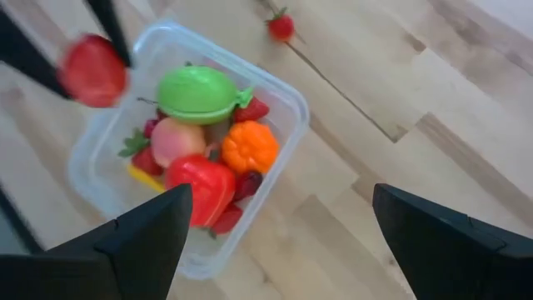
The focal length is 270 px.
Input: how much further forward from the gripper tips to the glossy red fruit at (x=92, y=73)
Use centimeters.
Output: Looks like 7.2 centimeters.
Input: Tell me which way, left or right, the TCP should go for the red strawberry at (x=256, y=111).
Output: Should be left.
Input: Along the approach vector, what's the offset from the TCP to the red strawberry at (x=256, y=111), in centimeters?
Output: 15.4 centimeters along the approach axis.
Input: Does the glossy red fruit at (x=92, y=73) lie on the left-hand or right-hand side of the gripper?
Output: Easy: left.
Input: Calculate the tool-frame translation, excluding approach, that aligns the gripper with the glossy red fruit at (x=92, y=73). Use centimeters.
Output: To center the glossy red fruit at (x=92, y=73) on the tool axis, the gripper moves 11.5 centimeters left and 4.1 centimeters up.
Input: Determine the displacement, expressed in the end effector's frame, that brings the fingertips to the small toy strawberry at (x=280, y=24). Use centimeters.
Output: You'd move 0.4 centimeters right, 7.7 centimeters up and 19.7 centimeters forward.
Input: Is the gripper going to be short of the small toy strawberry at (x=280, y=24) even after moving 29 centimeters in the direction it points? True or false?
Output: False.
